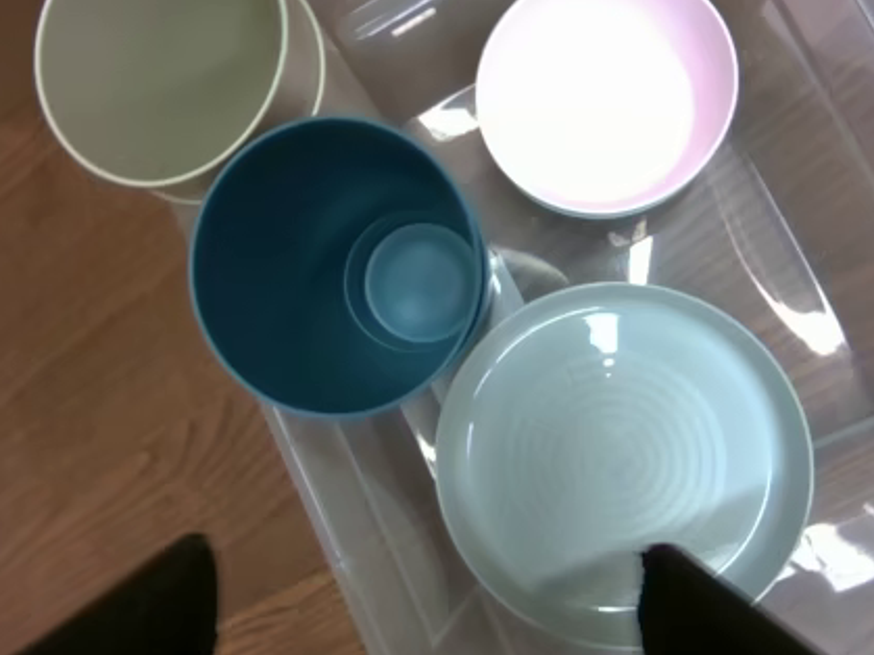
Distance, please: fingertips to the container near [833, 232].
About 351 mm.
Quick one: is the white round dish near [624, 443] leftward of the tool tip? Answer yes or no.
No.
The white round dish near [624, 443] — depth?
About 364 mm.
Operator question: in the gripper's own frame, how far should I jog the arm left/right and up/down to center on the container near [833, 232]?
Right by 213 mm; down by 41 mm.
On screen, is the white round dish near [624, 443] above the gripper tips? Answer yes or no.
Yes.
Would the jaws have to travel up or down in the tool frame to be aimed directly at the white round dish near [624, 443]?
Down.
